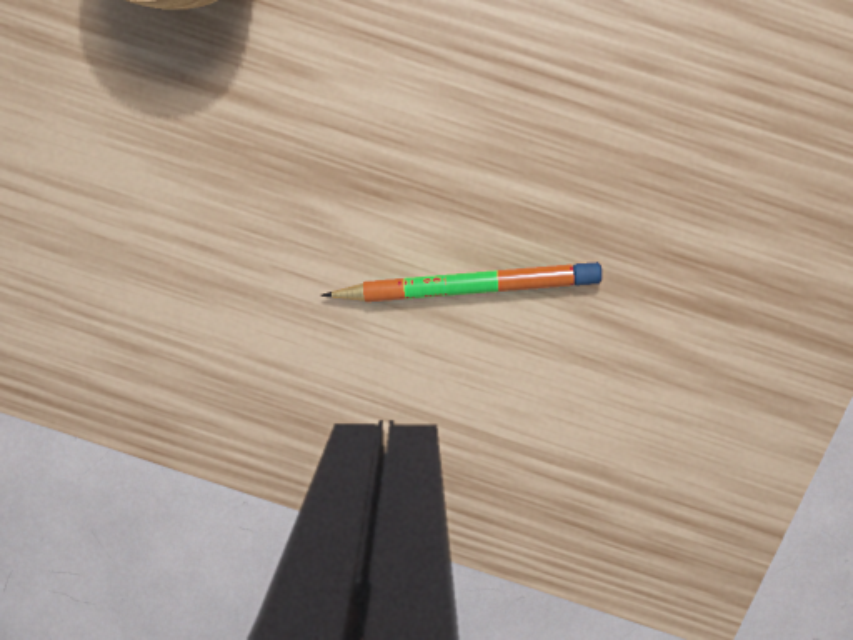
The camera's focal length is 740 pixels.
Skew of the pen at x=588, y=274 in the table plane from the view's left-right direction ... 5°
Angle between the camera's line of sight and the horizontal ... 76°
